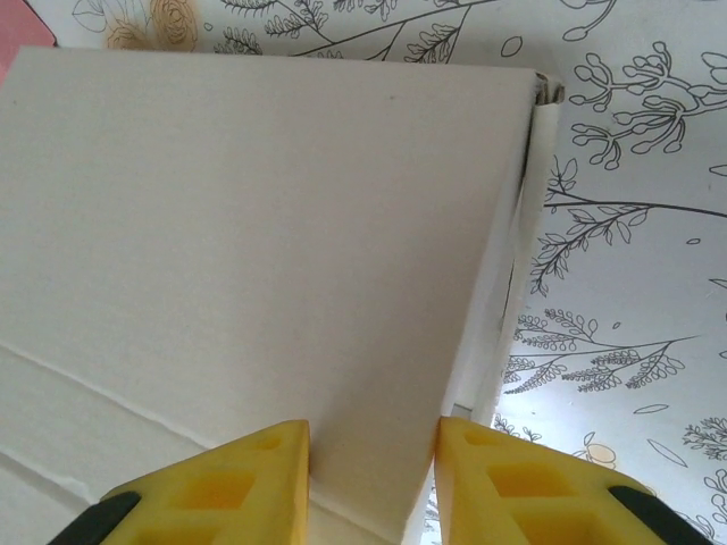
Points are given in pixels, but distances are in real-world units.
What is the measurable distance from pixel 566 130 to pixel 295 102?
75mm

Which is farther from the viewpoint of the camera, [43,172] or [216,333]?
[43,172]

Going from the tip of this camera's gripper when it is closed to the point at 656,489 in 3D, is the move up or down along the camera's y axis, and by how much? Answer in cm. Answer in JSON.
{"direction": "down", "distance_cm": 4.4}

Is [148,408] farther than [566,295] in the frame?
No

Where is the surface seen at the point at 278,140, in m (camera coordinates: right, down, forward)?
(-0.024, -0.036, 0.121)

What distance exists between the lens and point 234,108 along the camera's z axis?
130mm

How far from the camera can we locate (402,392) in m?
0.095

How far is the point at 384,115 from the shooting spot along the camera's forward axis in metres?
0.112

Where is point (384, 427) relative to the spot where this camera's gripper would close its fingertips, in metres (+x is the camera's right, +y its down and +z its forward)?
(0.003, -0.003, 0.001)

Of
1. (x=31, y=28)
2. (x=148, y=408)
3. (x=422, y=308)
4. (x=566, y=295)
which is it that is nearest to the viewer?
(x=422, y=308)

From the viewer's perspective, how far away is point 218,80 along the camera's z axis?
0.444ft

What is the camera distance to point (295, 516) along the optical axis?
0.247 ft

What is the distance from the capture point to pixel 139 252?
0.131 metres

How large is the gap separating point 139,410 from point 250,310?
4.3 cm

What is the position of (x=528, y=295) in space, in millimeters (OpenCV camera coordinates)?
(55, 8, 151)

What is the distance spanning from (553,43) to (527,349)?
3.92 inches

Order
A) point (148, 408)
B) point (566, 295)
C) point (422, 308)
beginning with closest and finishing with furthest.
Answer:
point (422, 308) < point (148, 408) < point (566, 295)

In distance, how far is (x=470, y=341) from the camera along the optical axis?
10.2cm

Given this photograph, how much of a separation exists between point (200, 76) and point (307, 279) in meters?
0.079

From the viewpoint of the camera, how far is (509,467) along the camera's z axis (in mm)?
71

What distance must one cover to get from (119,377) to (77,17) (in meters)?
0.187

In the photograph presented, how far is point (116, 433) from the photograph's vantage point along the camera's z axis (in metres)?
0.121

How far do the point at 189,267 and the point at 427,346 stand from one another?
0.071m

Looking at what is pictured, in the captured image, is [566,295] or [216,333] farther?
[566,295]

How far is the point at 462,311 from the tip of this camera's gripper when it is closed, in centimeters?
3.3

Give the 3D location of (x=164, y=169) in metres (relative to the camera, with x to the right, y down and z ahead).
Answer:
(-0.062, -0.031, 0.135)

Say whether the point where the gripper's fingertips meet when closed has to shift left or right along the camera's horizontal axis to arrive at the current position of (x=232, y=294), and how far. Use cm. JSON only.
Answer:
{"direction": "left", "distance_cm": 3.6}
